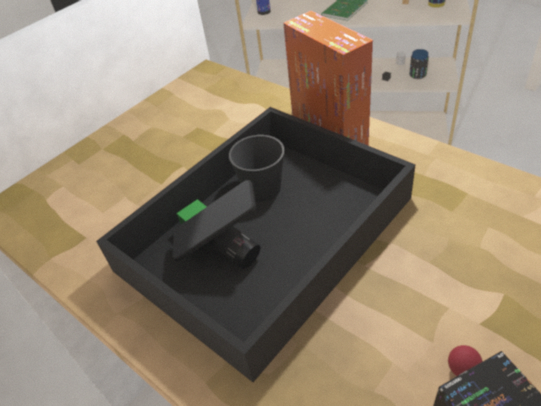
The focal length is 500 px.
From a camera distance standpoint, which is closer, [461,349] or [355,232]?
[461,349]

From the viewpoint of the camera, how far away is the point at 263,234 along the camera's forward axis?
2.628 feet

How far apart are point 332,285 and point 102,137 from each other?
24.12 inches

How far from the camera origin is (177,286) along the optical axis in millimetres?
747

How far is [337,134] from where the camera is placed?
0.85 metres

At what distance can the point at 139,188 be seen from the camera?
3.015 feet

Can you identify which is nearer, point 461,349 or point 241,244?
point 461,349

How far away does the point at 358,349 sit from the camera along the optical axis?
64.7 centimetres

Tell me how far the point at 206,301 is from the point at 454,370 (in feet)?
1.13

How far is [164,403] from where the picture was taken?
61.47 inches

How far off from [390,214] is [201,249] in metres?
0.30

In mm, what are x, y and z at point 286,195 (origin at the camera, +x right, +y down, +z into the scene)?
(28, -12, 858)

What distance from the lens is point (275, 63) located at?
2.36 metres

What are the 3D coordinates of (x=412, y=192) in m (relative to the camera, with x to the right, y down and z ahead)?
(0.233, -0.017, 0.816)

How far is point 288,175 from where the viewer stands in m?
0.89

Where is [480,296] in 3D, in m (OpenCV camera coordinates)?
(0.289, 0.129, 0.682)

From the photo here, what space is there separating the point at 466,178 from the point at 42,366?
5.012 ft

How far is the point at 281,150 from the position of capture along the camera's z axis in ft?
2.72

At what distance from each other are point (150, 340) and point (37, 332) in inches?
52.24

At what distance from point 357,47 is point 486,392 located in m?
0.52
